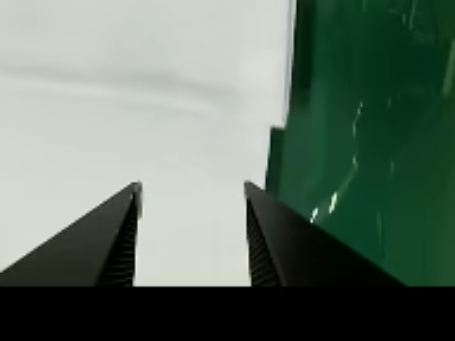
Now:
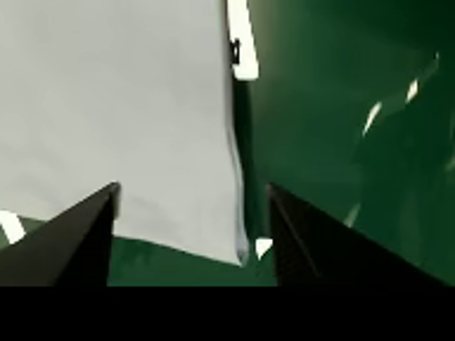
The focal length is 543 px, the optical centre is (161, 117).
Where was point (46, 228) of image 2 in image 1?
on the gripper
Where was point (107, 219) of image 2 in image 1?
on the gripper
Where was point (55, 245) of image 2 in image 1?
on the gripper
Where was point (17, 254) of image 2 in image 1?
on the gripper
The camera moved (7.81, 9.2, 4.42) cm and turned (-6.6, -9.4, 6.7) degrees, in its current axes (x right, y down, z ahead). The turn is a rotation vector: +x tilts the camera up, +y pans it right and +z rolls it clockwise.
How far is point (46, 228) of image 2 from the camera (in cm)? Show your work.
In image 1: it moves with the camera, so can't triangulate
Depth ≈ 13.2 cm
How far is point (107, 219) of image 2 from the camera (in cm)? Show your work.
In image 1: it moves with the camera, so can't triangulate
Depth ≈ 15.3 cm
